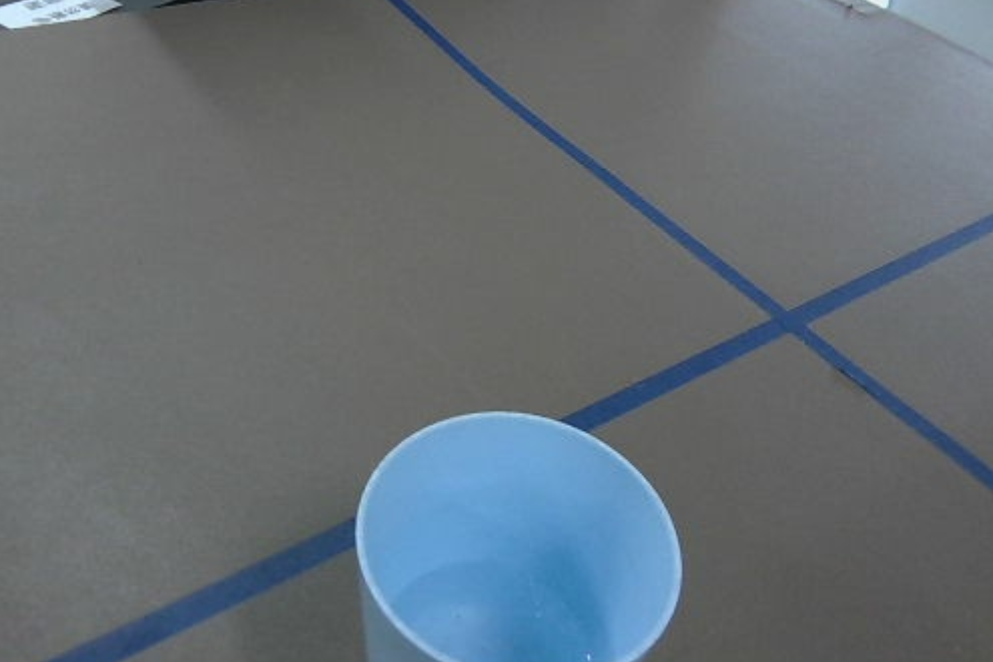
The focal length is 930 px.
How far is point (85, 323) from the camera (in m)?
0.369
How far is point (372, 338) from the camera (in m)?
0.385
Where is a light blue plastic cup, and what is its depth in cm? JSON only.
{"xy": [518, 550], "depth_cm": 26.8}
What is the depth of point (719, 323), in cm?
42.2
